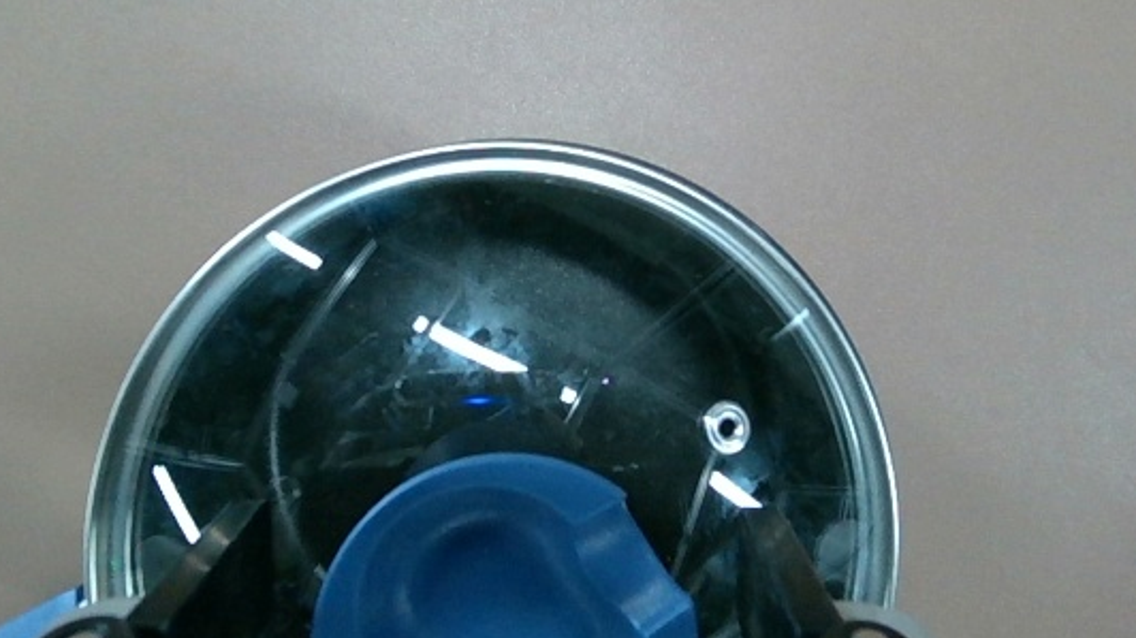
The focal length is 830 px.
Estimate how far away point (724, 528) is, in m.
0.203
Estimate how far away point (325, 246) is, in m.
0.185
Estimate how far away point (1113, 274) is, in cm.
27.2
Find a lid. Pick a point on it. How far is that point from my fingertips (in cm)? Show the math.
Where the fingertips would meet: at (507, 524), depth ≈ 16.4 cm
Lid: at (494, 297), depth ≈ 20.3 cm
Ahead = object depth - fingertip depth = 20.3 - 16.4 = 3.9 cm
Right of the fingertips ≈ -0.6 cm
Down from the fingertips ≈ -4.1 cm
Distance = √(ahead² + right² + down²) = √(3.9² + (-0.6)² + (-4.1)²) = 5.7 cm
